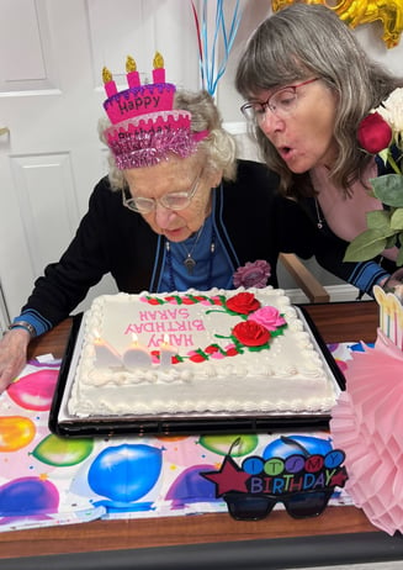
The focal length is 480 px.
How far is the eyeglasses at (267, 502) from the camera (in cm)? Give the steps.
Endpoints: (227, 506), (328, 503)
Actual size ≈ 15.5 cm
Size in the image = √((328 − 227)² + (506 − 503)²) = 101 px
Depth = focal length × actual size ÷ size in the image = 480 × 15.5 ÷ 101 = 73.7 cm
